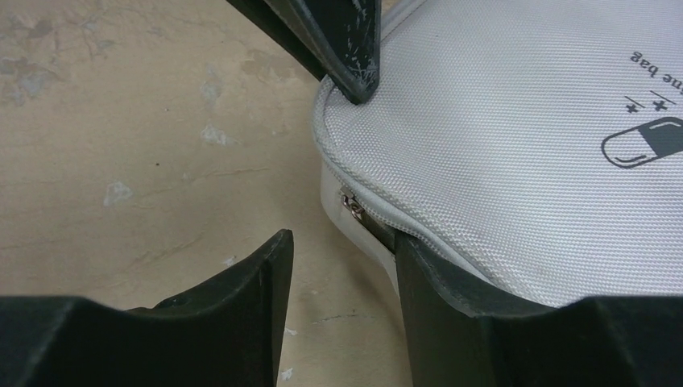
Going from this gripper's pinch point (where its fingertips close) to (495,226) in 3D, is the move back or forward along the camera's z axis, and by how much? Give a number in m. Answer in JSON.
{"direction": "back", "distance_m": 0.021}

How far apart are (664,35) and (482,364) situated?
0.21m

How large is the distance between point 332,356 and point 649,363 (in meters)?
0.18

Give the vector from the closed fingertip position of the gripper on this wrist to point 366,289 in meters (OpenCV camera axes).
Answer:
(0.012, 0.039, 0.059)

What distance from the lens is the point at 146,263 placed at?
20.4 centimetres

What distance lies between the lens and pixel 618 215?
135mm

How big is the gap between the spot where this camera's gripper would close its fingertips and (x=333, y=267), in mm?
68

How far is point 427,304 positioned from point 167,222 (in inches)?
7.09

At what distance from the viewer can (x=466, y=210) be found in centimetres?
13.2

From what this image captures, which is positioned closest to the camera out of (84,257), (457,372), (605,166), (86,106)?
(457,372)

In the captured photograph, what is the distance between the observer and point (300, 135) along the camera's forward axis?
0.24m

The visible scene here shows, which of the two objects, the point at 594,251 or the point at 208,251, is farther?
the point at 208,251

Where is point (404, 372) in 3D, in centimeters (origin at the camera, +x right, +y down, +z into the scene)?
(3.1, 9.6, 19.4)

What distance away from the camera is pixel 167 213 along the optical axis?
0.708 ft

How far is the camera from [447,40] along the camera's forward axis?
0.531 feet

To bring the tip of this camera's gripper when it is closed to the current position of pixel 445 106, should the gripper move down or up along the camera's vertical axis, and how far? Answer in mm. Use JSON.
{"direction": "up", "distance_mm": 54}

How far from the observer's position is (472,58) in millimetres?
158

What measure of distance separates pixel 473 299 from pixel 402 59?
11.8cm

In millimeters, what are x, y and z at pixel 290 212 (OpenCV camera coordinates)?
(-37, 8, 222)

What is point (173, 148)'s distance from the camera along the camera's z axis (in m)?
0.23

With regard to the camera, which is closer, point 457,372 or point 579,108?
point 457,372

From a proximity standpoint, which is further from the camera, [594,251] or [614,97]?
[614,97]

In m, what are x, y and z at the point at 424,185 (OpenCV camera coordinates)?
(0.029, -0.005, 0.135)

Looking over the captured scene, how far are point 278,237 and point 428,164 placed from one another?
0.07 meters

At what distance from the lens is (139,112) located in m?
0.24

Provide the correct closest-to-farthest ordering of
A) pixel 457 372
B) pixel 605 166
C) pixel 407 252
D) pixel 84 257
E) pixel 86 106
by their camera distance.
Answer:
pixel 457 372, pixel 407 252, pixel 605 166, pixel 84 257, pixel 86 106

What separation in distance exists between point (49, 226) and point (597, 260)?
0.930ft
